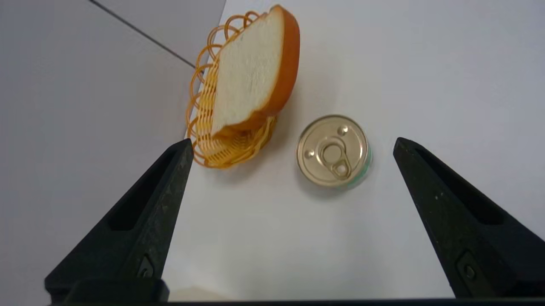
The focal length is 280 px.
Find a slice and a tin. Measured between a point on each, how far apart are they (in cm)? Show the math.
Slice: at (258, 67), depth ≈ 24.9 cm
Tin: at (334, 154), depth ≈ 24.5 cm
Offset in the image plane ≈ 10.4 cm
Depth offset = 24.9 - 24.5 = 0.4 cm
Total distance = √(offset in the image plane² + depth offset²) = √(10.4² + 0.4²) = 10.4 cm
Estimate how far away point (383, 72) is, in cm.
27.3
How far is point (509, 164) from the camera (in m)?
0.205
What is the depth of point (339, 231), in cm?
26.2
